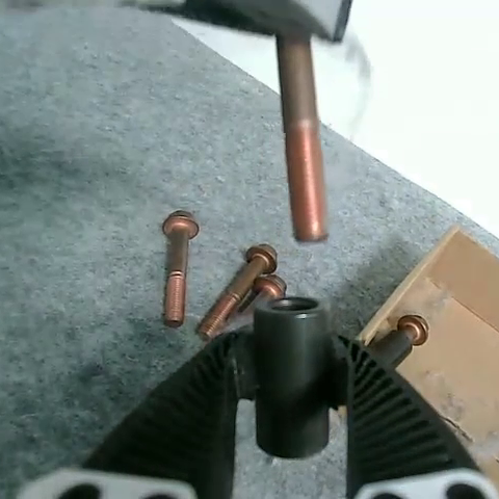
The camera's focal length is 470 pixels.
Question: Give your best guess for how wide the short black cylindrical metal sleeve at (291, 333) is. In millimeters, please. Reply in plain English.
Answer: The width of the short black cylindrical metal sleeve at (291, 333) is 17 millimeters.

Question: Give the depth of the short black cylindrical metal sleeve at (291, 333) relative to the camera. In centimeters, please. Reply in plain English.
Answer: The short black cylindrical metal sleeve at (291, 333) lies at roughly 11.0 centimeters from the camera.

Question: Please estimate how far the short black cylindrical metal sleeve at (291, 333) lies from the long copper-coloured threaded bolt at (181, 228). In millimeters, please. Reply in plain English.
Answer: The estimated distance from the long copper-coloured threaded bolt at (181, 228) to the short black cylindrical metal sleeve at (291, 333) is 187 millimeters.

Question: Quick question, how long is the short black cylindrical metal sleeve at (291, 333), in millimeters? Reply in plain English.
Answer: At its longest, the short black cylindrical metal sleeve at (291, 333) measures roughly 39 millimeters.

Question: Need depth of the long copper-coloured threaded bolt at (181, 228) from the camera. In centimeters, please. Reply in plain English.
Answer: The camera sees the long copper-coloured threaded bolt at (181, 228) at a depth of 27.8 centimeters.

